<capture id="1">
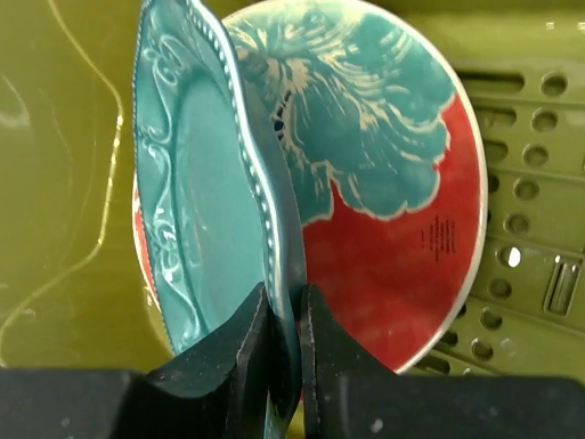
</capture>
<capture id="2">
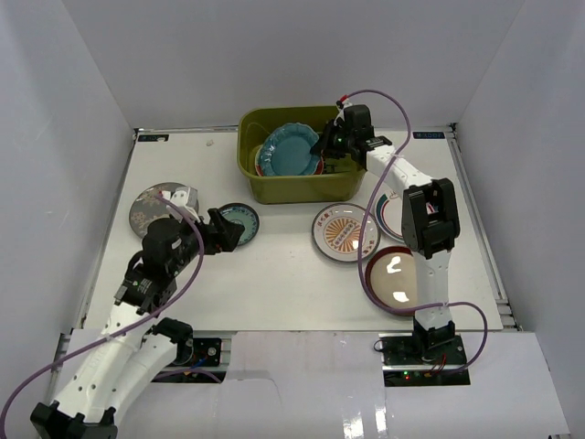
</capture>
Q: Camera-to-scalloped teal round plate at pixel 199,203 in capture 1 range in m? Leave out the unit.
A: 0.231
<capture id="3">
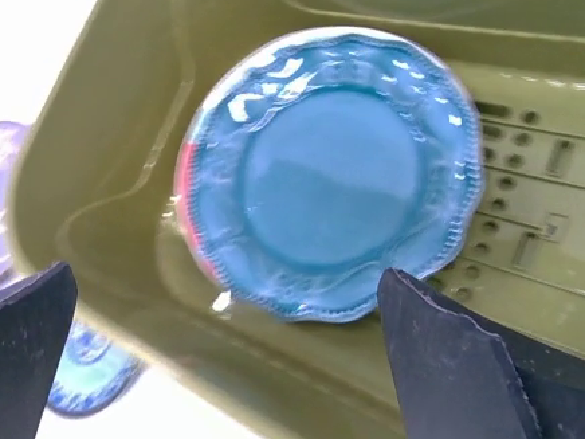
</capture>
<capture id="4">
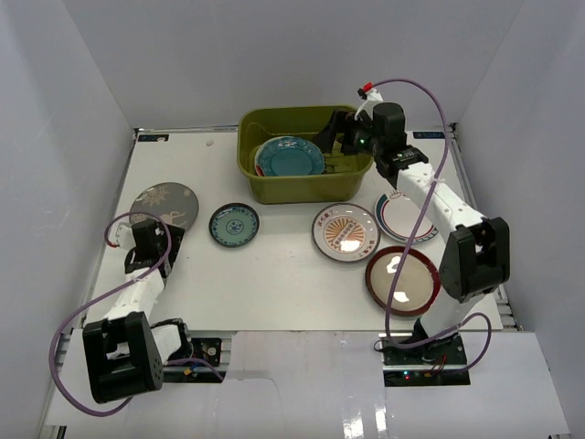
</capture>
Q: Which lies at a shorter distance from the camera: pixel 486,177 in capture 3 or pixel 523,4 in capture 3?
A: pixel 523,4 in capture 3
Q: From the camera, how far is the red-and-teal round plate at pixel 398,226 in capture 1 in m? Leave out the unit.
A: 0.214
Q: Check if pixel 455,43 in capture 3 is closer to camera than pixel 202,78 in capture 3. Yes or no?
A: yes
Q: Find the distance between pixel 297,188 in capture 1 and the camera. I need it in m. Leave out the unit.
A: 0.252
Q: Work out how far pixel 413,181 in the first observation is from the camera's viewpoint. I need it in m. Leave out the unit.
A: 0.209
